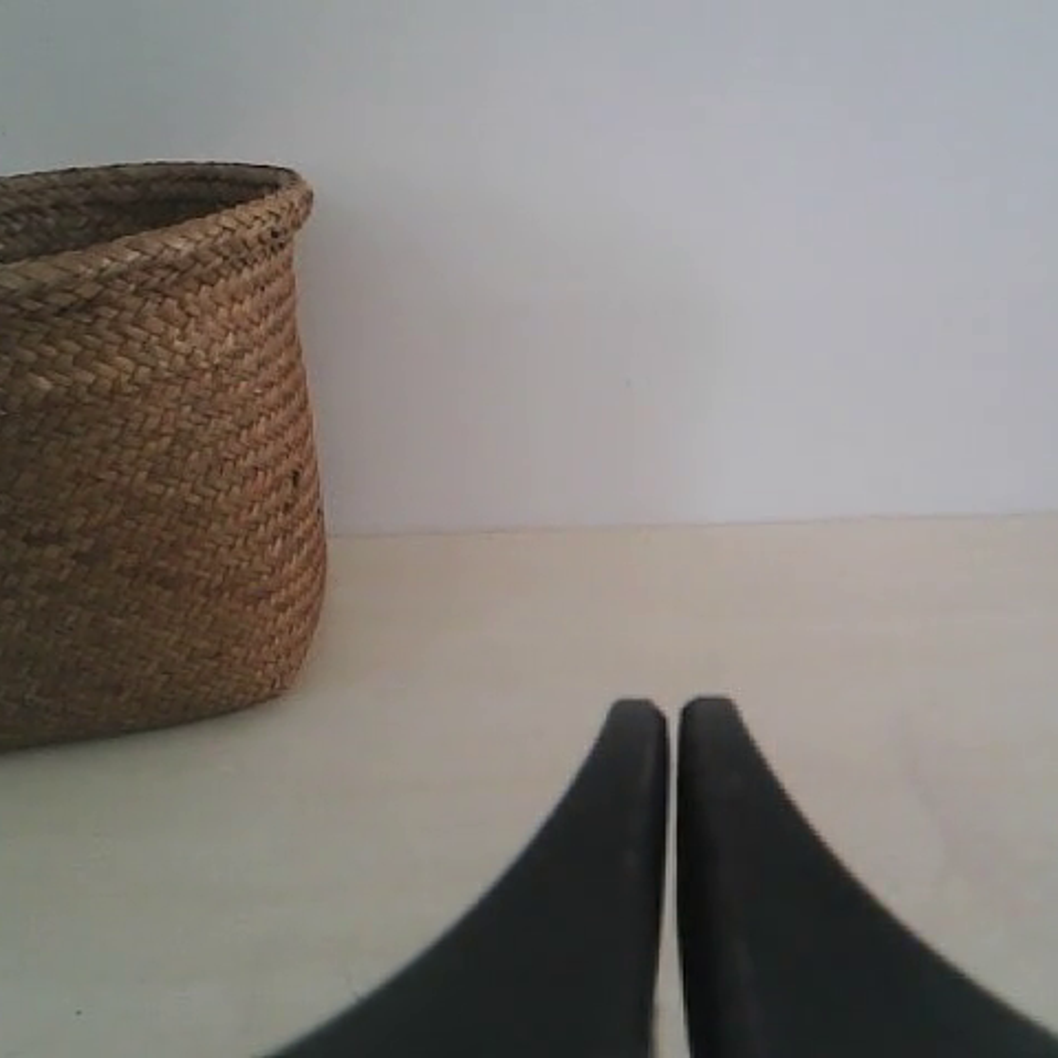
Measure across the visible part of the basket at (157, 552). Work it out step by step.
True span ≈ 30.4 cm
Edge pixels: (155, 164), (155, 726)
Apparent span = 726 − 164 = 562 px
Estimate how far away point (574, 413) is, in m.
0.670
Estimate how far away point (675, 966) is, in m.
0.100
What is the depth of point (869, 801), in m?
0.470
